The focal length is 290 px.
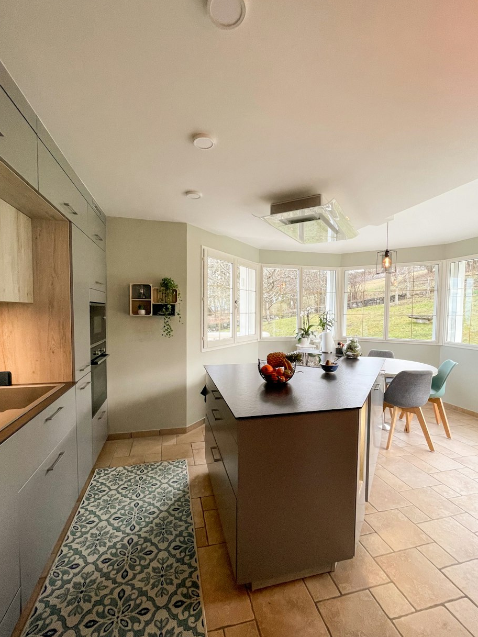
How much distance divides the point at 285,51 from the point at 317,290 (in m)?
4.51

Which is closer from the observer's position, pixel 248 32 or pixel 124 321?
pixel 248 32

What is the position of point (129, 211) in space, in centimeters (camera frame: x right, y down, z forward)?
(-113, -110, 300)

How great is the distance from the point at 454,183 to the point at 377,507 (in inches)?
98.1

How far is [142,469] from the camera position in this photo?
2596mm

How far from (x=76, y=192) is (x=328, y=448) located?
241 centimetres

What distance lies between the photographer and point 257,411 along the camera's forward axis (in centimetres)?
141

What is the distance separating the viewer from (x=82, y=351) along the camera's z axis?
222 cm

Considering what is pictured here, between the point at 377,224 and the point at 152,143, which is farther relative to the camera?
the point at 377,224

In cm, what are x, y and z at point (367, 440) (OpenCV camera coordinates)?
(84, 80, 186)

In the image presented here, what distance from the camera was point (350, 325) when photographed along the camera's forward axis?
214 inches

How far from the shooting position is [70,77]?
127 centimetres

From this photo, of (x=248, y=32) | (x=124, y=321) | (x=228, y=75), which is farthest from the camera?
(x=124, y=321)

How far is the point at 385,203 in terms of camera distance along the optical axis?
2.63 meters

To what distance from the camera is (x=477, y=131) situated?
5.21 ft

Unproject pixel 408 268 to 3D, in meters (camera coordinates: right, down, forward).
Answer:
(2.85, -0.83, 4.91)

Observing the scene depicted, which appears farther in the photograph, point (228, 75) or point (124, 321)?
point (124, 321)

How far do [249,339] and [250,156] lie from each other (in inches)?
122

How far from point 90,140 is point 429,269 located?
4.98 meters

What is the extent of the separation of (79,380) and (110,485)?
0.96 metres

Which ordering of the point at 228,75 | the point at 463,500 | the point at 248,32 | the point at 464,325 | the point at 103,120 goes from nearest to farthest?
the point at 248,32 → the point at 228,75 → the point at 103,120 → the point at 463,500 → the point at 464,325

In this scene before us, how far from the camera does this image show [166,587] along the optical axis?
1.47 metres

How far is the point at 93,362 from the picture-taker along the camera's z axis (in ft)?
8.32
